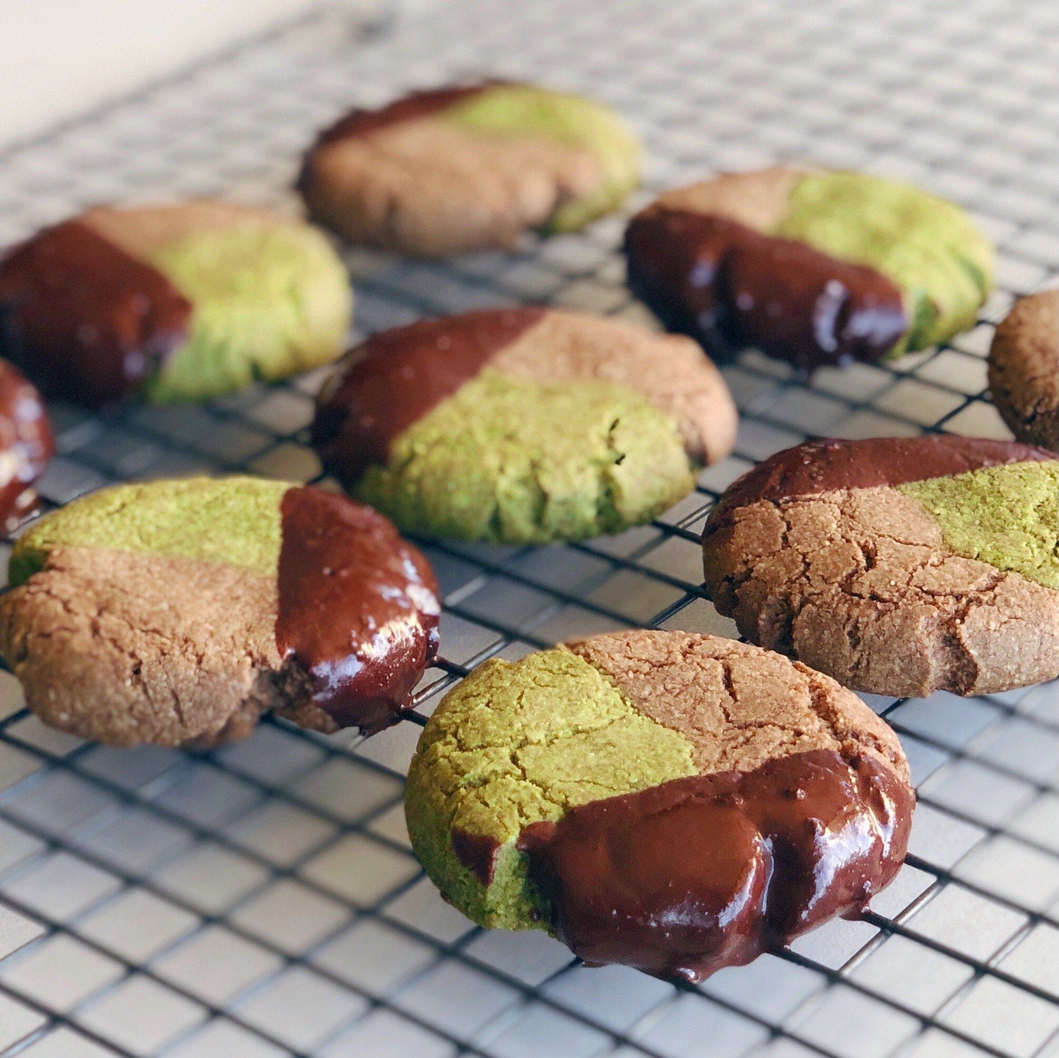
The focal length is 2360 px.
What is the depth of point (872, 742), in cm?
30.7
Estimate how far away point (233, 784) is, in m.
0.338
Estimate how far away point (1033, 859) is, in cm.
32.6
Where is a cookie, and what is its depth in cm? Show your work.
Location: (658, 800)
Edge pixels: (409, 792), (908, 809)
Size in pixels = sqrt((908 - 409)^2 + (809 - 792)^2) = 499 px
Actual size ≈ 6.3 cm
Depth = focal length * actual size / size in pixels = 2360 * 6.3 / 499 = 29.8 cm
